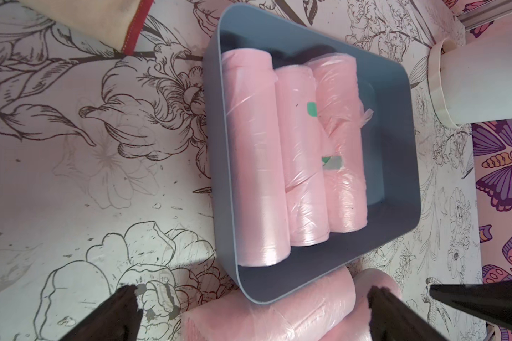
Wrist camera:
L/R of the storage box near (394, 162) w.r.t. gripper	Right.
